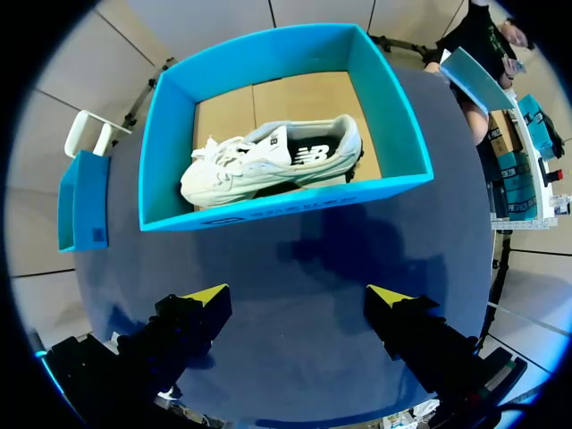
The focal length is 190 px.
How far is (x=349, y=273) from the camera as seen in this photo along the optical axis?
30.5 centimetres

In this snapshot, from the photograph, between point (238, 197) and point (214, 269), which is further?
point (214, 269)

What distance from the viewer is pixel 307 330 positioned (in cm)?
30.7

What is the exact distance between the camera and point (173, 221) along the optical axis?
184 millimetres

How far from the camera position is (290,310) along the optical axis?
0.310 metres

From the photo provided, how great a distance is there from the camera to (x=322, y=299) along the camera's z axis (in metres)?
0.307

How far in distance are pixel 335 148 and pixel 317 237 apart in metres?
0.145

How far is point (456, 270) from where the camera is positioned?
28.5 cm

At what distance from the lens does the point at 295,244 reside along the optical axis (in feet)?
1.027

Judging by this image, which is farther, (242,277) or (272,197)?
(242,277)

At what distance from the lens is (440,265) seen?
11.43 inches

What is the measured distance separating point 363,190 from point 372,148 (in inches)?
6.95

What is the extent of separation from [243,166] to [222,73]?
0.814 ft

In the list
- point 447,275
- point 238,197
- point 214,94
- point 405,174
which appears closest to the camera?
point 405,174

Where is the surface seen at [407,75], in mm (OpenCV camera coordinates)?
(271, -359, 305)

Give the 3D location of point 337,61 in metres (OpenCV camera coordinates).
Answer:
(0.080, -0.325, 0.278)

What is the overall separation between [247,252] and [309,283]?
0.122m

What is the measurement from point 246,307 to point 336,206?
0.806 feet

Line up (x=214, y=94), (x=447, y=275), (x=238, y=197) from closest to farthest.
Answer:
1. (x=238, y=197)
2. (x=447, y=275)
3. (x=214, y=94)

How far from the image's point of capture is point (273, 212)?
24.9 cm

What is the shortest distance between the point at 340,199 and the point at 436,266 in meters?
0.261

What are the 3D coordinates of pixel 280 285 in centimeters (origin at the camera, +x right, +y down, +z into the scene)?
(-3.2, 11.5, 31.3)

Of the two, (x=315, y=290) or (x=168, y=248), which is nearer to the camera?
(x=315, y=290)
